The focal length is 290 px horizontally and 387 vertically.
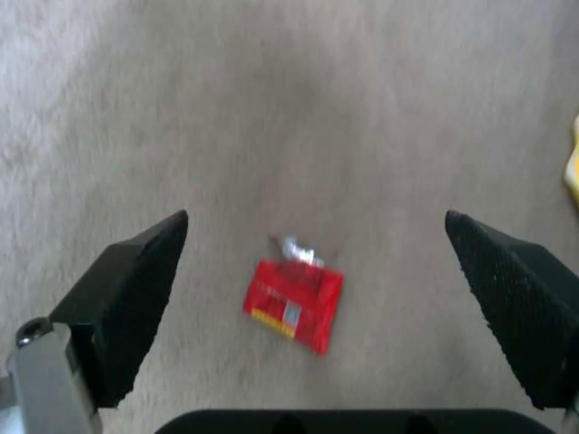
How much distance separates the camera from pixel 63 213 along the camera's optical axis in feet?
0.846

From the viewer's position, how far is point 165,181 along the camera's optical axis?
0.864 feet

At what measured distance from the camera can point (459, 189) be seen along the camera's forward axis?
0.247m

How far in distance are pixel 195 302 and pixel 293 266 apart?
0.080m

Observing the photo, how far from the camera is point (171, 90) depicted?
0.965 ft

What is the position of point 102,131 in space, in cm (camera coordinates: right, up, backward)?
(-18.3, 6.2, -28.4)

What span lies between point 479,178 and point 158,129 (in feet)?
0.956

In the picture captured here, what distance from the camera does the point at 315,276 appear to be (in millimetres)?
231

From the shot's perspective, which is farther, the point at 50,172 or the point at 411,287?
the point at 50,172

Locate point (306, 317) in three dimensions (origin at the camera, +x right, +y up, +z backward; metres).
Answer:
(0.013, -0.057, -0.222)

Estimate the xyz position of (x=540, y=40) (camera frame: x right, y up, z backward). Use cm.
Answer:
(25.1, 13.3, -29.1)

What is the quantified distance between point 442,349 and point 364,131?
0.488ft

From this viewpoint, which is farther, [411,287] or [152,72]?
[152,72]

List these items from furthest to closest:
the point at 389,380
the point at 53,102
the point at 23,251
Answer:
the point at 53,102, the point at 23,251, the point at 389,380

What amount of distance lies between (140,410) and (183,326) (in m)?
0.051

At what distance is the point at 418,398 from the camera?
0.668 ft

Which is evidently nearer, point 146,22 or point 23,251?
point 23,251

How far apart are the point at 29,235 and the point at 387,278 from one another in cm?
30.3

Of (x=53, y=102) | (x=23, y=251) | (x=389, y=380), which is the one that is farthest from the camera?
(x=53, y=102)

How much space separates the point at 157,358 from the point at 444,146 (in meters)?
0.271

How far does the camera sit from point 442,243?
0.766 feet

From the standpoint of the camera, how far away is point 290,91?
0.932 ft

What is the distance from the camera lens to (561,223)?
0.235m
